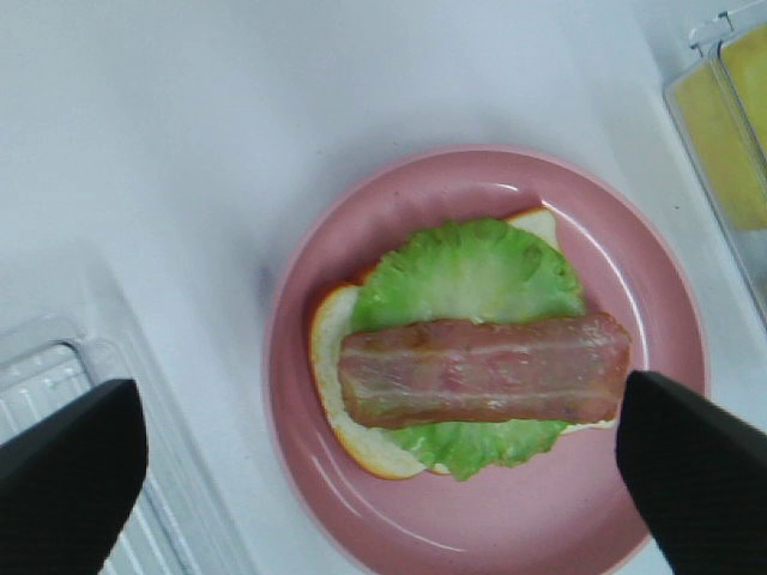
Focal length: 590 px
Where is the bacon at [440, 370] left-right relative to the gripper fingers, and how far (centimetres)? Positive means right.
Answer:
2.8
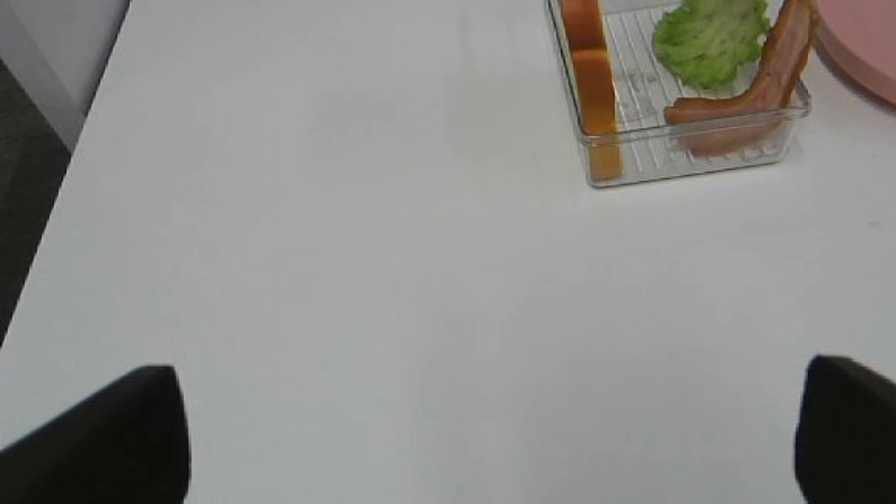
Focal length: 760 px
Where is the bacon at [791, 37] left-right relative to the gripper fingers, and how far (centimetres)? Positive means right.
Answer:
18.3
